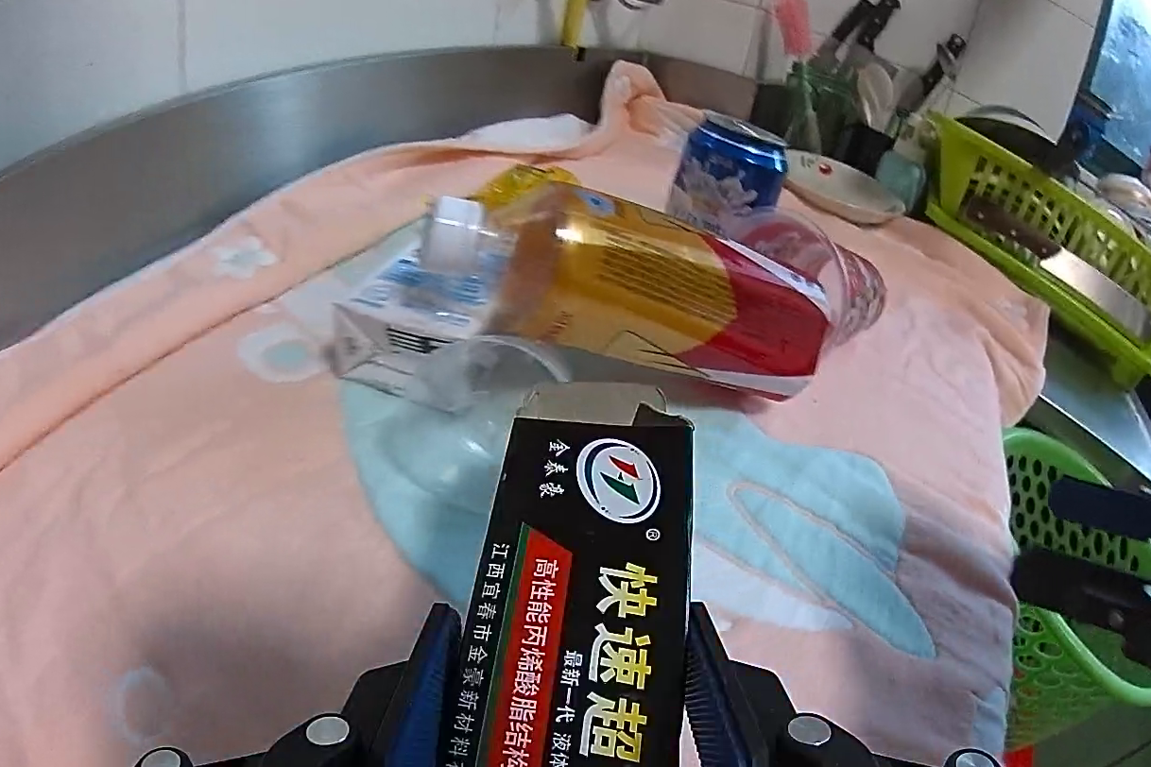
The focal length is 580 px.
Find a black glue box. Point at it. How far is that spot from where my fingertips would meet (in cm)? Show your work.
Where the fingertips would meet: at (567, 622), depth ≈ 13.1 cm
Black glue box: at (579, 645), depth ≈ 10.6 cm
Forward = object depth − fingertip depth = 10.6 − 13.1 = -2.5 cm
Right of the fingertips ≈ 0.2 cm
Down from the fingertips ≈ -0.2 cm
Straight-line distance = √(forward² + right² + down²) = √((-2.5)² + 0.2² + (-0.2)²) = 2.5 cm
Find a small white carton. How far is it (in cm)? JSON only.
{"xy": [404, 315], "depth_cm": 22.3}
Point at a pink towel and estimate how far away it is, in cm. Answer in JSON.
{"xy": [93, 570], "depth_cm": 16.1}
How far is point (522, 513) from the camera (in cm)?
12.3
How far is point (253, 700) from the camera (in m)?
0.148
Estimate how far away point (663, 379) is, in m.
0.286
